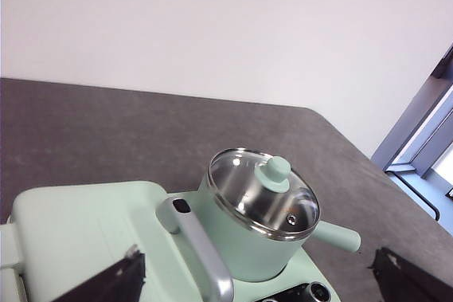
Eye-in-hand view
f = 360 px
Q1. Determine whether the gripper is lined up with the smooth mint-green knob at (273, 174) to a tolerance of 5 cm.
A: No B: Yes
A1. A

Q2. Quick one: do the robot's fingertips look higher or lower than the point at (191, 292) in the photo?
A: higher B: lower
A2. A

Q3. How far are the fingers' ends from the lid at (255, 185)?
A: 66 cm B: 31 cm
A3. B

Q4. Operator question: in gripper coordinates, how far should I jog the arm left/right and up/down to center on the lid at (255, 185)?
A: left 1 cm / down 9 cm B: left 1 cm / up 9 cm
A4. A

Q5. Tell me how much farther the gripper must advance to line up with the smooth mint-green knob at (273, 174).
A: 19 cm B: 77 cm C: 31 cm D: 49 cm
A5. C

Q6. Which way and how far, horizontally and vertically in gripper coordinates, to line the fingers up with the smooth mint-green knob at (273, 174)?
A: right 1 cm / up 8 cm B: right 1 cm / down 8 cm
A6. B

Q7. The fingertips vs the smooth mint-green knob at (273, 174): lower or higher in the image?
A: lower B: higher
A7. A

